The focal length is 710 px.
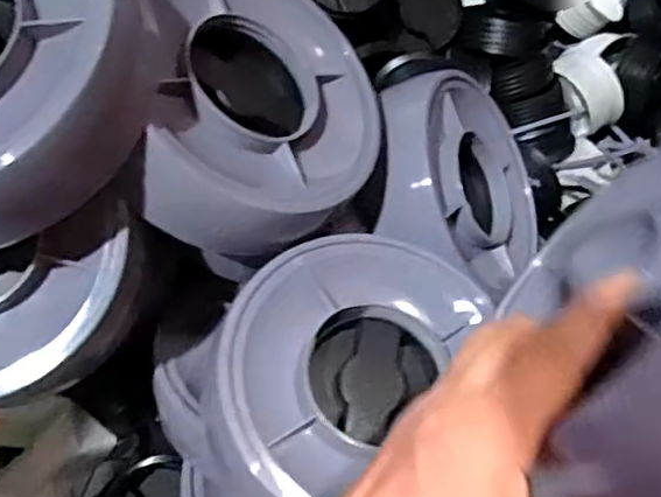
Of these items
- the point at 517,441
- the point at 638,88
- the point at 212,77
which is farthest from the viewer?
the point at 638,88

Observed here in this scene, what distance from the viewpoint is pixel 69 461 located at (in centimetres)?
44.6

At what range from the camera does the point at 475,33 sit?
558 millimetres

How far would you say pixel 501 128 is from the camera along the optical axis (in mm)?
489

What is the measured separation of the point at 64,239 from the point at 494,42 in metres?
0.373

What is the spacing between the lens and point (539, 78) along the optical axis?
57.3 centimetres

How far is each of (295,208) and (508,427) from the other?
15.5 centimetres

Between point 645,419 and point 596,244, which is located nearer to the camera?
point 645,419

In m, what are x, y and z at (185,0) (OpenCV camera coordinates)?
(-0.072, -0.123, 0.352)

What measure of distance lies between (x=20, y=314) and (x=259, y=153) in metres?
0.133

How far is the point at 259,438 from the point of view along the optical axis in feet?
1.020

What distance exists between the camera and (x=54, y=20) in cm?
27.7

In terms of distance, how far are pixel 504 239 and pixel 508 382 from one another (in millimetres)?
243

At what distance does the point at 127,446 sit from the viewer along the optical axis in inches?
19.83

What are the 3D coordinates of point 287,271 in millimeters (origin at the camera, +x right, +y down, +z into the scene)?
(-21, 11, 351)

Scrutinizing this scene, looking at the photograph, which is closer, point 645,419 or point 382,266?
point 645,419

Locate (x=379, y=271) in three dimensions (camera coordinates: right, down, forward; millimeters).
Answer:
(25, 12, 365)

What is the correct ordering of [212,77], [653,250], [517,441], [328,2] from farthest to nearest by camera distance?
[328,2] → [212,77] → [653,250] → [517,441]

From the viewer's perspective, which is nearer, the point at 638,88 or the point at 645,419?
the point at 645,419

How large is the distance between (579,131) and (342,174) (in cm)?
33.4

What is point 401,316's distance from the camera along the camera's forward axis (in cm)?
36.1

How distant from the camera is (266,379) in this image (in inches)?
12.99

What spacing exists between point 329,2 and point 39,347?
31.2cm
